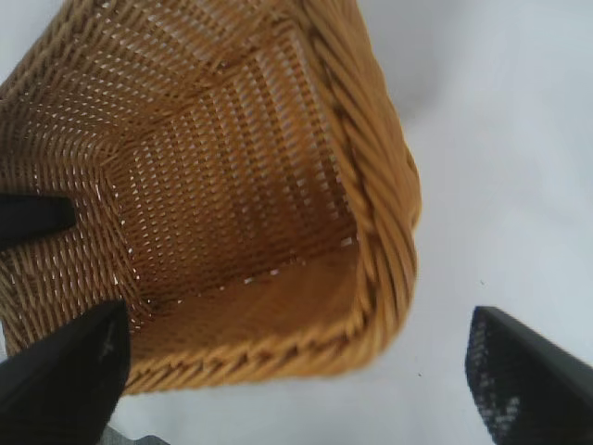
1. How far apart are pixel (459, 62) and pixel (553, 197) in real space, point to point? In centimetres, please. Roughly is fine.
Roughly 9 cm
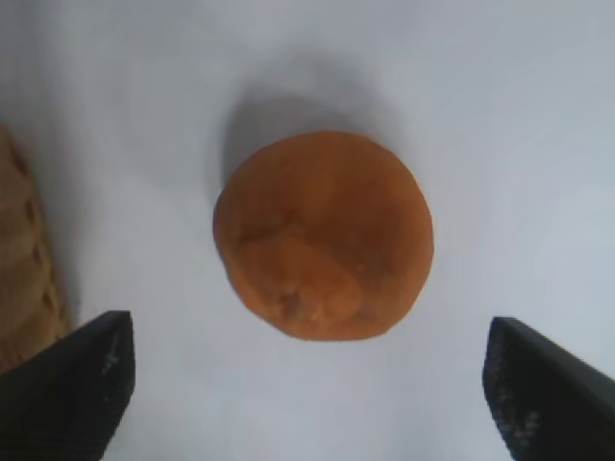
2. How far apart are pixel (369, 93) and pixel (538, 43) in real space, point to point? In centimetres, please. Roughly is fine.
Roughly 6 cm
